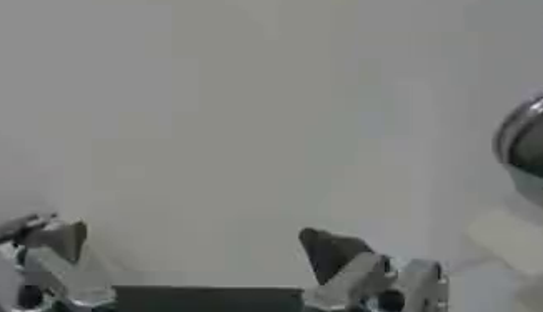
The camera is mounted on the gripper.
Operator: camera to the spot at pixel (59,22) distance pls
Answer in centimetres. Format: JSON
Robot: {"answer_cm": 66.6}
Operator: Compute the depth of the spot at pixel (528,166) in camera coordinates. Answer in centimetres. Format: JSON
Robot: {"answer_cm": 43.5}
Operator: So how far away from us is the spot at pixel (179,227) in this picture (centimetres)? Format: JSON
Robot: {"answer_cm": 72.8}
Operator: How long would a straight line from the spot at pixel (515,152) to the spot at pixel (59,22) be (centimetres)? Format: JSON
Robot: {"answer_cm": 53.1}
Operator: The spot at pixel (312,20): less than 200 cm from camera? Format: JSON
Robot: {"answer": true}
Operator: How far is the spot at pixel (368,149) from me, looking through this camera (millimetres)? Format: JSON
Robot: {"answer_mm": 688}
